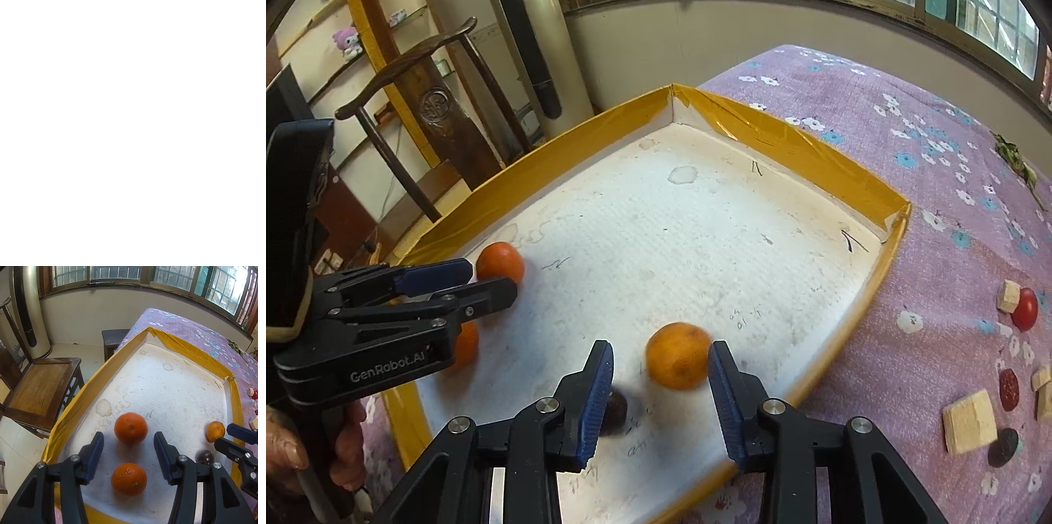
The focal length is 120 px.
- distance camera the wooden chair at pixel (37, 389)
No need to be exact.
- It's about 49 centimetres away.
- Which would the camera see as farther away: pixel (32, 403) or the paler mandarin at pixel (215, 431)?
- Pixel (32, 403) lies farther out.
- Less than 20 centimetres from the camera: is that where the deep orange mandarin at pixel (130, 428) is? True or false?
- True
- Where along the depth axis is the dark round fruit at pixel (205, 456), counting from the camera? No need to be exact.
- The camera is 11 centimetres from the dark round fruit at pixel (205, 456).
